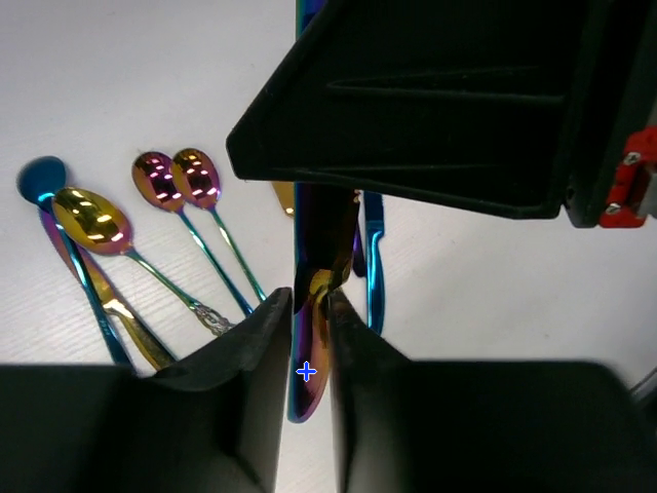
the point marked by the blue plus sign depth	15.0 cm
